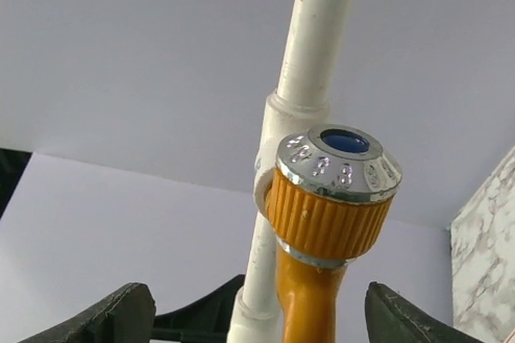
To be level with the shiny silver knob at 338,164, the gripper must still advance 19mm.
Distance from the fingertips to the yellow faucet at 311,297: 18mm.
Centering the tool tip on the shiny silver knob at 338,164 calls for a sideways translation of 24mm to the right.
